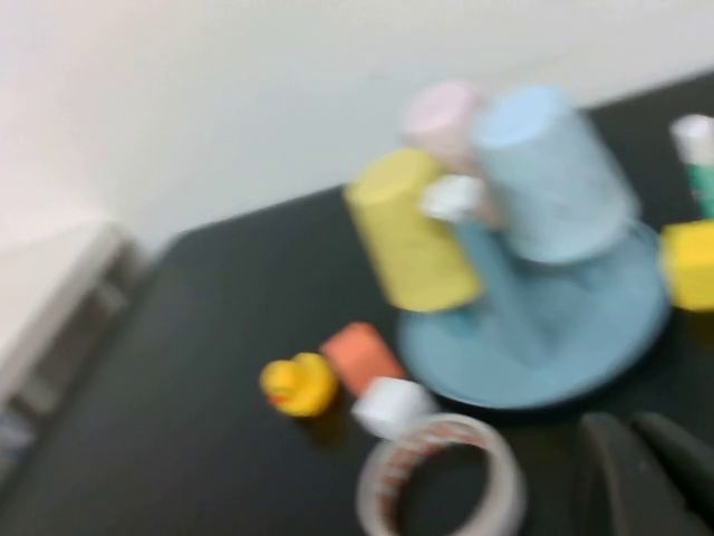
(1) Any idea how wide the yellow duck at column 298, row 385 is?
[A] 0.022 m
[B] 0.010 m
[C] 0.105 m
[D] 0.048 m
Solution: [D]
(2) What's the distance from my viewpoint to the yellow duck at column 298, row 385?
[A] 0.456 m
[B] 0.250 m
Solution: [A]
